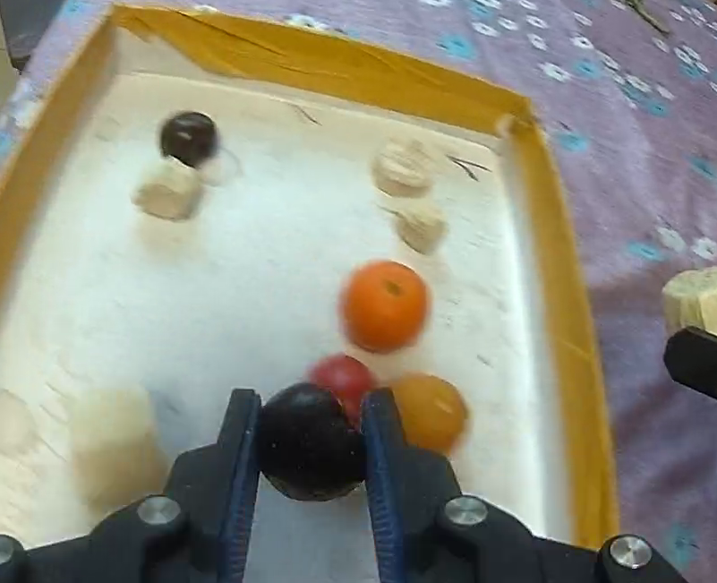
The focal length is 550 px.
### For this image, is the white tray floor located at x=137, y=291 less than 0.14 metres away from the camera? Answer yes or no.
no

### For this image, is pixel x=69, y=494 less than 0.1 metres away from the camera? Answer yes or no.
no

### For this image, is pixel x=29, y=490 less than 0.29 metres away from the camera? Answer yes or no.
yes

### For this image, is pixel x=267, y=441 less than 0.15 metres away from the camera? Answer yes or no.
yes

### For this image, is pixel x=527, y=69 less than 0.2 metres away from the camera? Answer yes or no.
no

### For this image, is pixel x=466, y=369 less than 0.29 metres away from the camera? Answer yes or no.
yes

